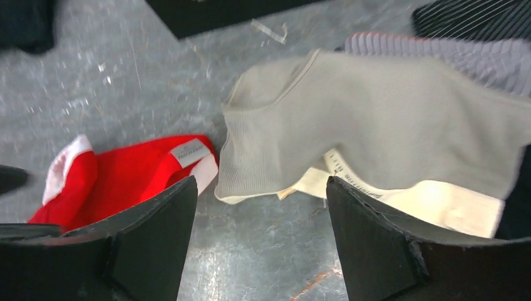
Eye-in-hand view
If you subtract the horizontal image position of the beige underwear at pixel x=376, y=125 from that of the red underwear at pixel x=125, y=176, measured from the left edge, is the result positive? no
If a ripple spread out evenly in all directions from the camera, which object would it pass second, the beige underwear at pixel x=376, y=125 or the red underwear at pixel x=125, y=176? the red underwear
In the camera's view, which way would the red underwear at pixel x=125, y=176 need to slide to line up with the beige underwear at pixel x=376, y=125: right or left? right
